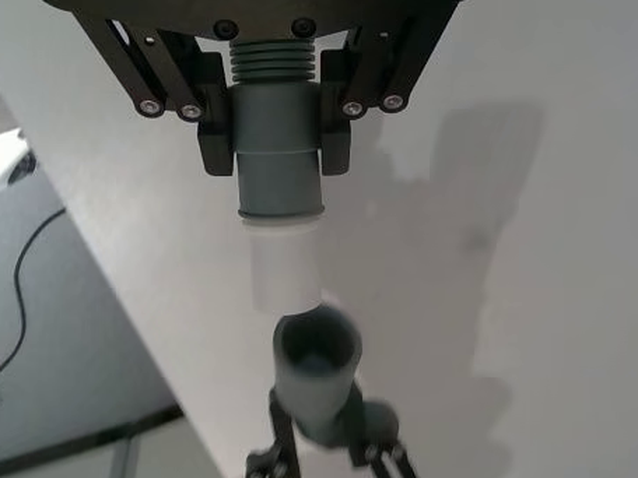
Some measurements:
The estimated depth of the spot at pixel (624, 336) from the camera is 34.8 cm.
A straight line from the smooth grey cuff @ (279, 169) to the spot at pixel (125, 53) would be 5.0 cm long.
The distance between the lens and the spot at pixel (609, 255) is 31.5 cm.
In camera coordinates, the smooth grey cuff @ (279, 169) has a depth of 15.1 cm.
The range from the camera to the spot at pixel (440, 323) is 32.4 cm.
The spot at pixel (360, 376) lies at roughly 33.7 cm from the camera.
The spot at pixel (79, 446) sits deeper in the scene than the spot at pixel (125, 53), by 120.0 cm.
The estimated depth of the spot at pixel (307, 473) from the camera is 36.7 cm.
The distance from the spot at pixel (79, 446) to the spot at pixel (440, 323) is 127.8 cm.
